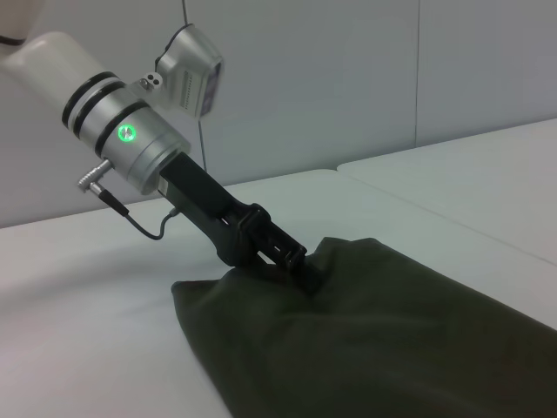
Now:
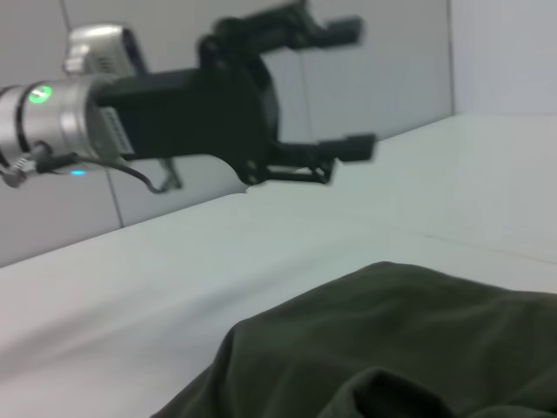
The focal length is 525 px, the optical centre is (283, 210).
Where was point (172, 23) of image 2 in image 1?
out of view
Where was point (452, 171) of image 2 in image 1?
out of view
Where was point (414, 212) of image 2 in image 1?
[526, 226]
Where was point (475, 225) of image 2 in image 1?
out of view
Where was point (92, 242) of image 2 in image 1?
hidden
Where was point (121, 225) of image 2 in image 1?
hidden
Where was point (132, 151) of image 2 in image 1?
moved
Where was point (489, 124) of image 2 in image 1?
out of view
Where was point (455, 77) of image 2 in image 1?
out of view
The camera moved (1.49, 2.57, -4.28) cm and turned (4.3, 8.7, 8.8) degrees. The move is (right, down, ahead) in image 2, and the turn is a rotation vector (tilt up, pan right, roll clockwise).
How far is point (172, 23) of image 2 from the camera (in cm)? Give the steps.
In image 1: out of view, so can't triangulate
Depth by eye ≈ 80.6 cm
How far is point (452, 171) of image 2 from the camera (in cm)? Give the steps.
In image 1: out of view, so can't triangulate
Depth by eye ≈ 79.8 cm
